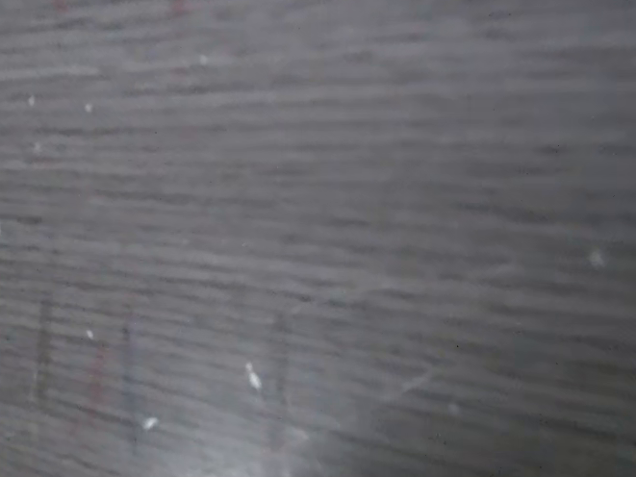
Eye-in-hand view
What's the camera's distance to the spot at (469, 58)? 3.1 in.
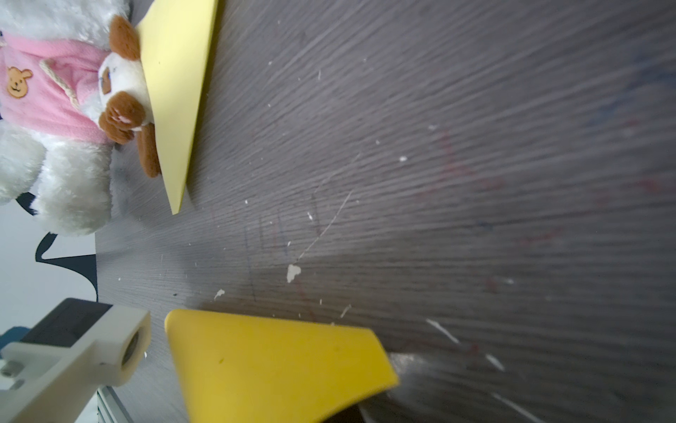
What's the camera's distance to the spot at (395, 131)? 3.1 in.
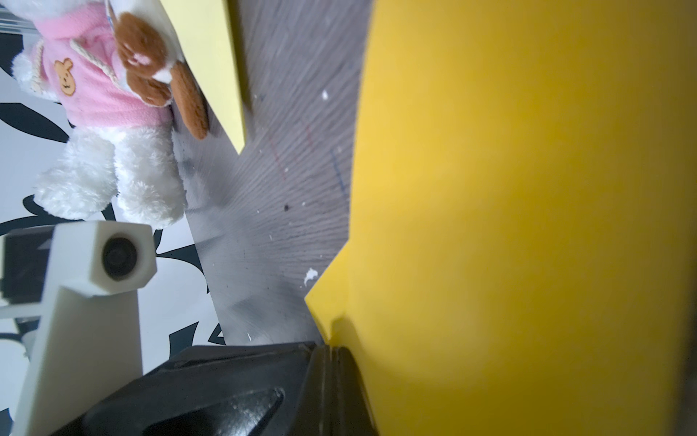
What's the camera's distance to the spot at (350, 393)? 2.8 in.
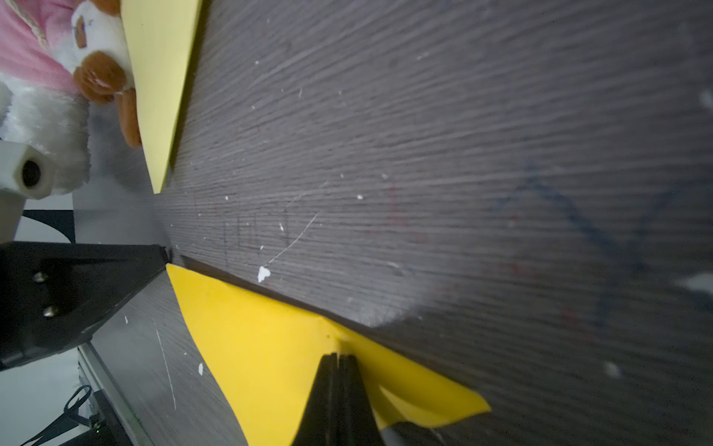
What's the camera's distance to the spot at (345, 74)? 3.6 in.
